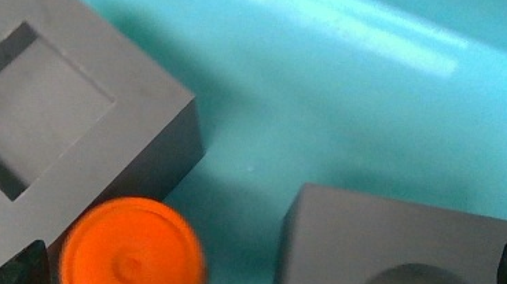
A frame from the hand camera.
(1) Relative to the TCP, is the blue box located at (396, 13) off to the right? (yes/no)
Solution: Yes
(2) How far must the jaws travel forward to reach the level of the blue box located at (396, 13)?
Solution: 21 centimetres
